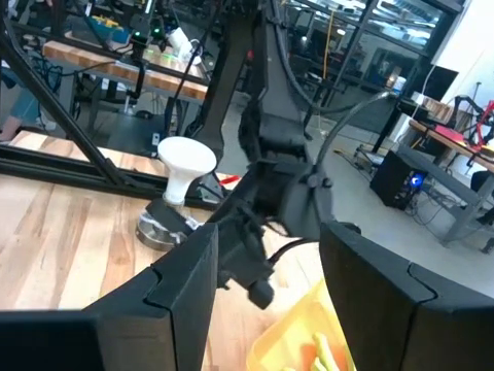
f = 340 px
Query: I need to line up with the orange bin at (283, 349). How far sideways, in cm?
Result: Something like 4.5 centimeters right.
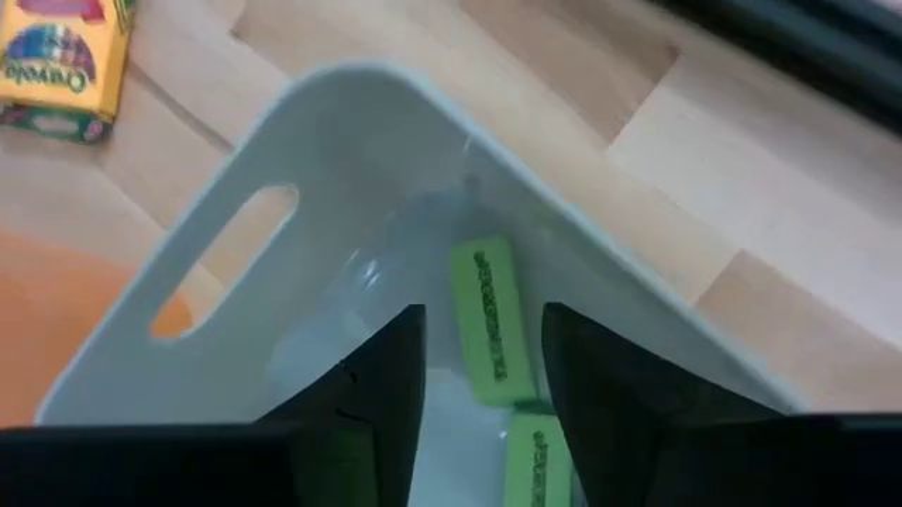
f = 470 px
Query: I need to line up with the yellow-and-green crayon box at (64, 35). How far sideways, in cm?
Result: Something like 19.0 centimeters left.
